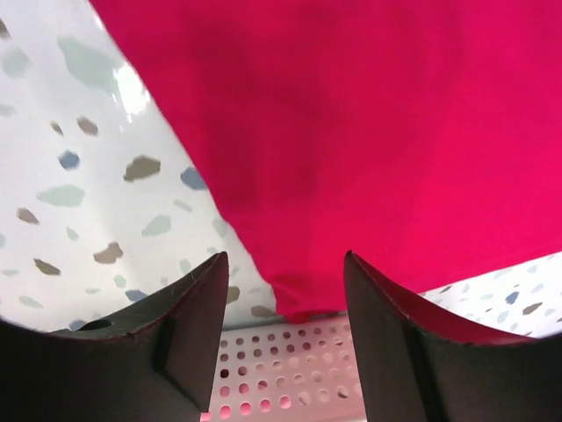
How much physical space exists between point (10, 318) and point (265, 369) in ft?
0.540

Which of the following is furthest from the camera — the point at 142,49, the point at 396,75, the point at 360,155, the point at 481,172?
the point at 481,172

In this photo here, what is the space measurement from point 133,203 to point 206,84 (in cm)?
7.4

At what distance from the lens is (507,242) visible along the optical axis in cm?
24.2

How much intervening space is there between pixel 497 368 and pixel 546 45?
168 mm

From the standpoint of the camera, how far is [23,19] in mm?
118

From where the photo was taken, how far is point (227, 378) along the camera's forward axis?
0.702 ft

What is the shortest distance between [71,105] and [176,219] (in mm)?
72

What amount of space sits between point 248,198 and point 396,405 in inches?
4.89

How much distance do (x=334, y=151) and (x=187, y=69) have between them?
0.249 ft

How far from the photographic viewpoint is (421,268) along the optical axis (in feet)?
0.809

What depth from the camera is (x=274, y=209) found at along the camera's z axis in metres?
0.187

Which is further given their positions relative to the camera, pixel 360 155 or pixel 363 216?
pixel 363 216

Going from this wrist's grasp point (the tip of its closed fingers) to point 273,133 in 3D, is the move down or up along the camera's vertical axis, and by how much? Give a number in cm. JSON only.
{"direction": "up", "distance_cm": 5.6}

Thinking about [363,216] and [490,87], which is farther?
[363,216]

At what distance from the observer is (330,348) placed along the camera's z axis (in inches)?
9.17

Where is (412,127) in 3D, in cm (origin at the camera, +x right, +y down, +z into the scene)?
(6.1, -4.3, 16.8)

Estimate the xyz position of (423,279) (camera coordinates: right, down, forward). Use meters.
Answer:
(0.100, 0.046, 0.255)

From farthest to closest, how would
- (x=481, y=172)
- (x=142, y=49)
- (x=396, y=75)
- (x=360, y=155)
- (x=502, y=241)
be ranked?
(x=502, y=241), (x=481, y=172), (x=360, y=155), (x=396, y=75), (x=142, y=49)

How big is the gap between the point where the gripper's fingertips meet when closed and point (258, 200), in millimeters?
44

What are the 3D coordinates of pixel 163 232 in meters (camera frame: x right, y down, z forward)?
(-0.069, 0.009, 0.190)

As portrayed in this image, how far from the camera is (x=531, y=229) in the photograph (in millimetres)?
238

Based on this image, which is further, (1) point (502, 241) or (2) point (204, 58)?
(1) point (502, 241)

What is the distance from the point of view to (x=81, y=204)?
0.170 meters

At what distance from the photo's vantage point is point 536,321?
34.0cm

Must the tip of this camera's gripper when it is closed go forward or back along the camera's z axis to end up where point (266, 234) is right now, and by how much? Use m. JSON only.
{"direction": "forward", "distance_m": 0.049}

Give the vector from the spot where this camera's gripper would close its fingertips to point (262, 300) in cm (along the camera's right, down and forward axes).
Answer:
(-1.6, 4.1, 9.5)
